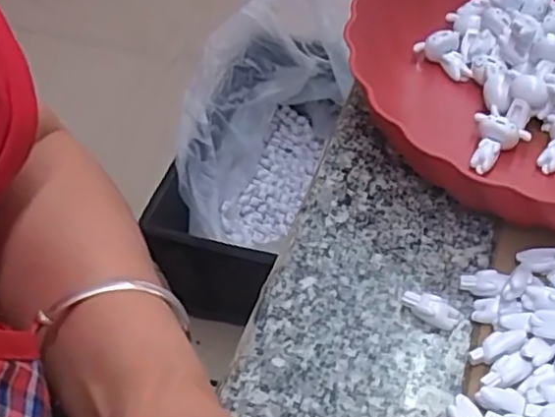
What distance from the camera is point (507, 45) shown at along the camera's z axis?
0.395m

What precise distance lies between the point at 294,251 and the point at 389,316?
0.204 feet

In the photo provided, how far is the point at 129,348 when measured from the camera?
237 mm

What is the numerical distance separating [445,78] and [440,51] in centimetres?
1.6

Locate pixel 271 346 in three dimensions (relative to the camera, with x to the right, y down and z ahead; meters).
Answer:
(-0.002, 0.065, 0.295)

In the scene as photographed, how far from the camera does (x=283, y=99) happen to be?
53.09 inches

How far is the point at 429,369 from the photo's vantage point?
279mm

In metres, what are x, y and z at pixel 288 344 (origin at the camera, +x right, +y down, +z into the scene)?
(0.005, 0.065, 0.295)

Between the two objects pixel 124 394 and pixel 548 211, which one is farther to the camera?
pixel 548 211

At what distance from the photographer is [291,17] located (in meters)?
1.392

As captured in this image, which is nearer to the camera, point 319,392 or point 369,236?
point 319,392

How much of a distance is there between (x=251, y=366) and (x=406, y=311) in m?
0.079

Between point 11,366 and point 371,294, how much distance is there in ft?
0.528

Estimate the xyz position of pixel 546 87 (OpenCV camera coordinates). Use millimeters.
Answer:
(156, -71, 357)

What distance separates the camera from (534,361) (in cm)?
26.2

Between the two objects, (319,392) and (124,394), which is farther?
(319,392)

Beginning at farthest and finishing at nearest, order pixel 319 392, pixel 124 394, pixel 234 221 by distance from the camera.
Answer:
1. pixel 234 221
2. pixel 319 392
3. pixel 124 394

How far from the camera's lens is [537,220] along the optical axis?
29.3 centimetres

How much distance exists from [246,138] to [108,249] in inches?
38.51

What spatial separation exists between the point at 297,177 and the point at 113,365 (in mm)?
1148

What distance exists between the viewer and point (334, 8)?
4.420 feet

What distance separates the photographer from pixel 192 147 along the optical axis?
113.8cm

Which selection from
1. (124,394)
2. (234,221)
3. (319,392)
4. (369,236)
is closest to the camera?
(124,394)
